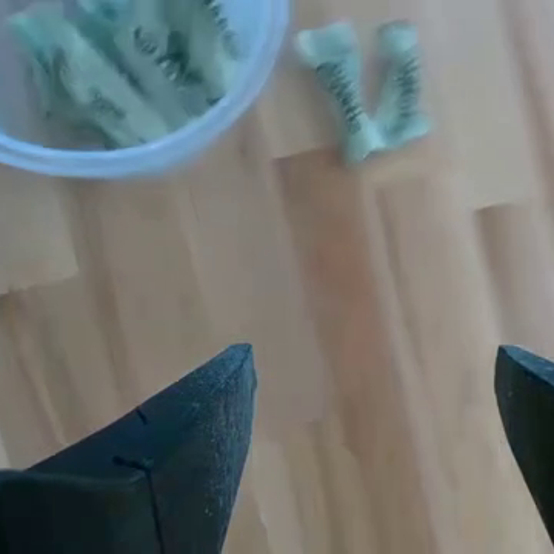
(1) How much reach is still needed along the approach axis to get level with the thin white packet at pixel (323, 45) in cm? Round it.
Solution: 15
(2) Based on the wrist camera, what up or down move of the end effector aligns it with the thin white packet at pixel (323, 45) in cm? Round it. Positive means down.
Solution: -8
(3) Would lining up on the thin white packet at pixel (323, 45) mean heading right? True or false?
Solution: False
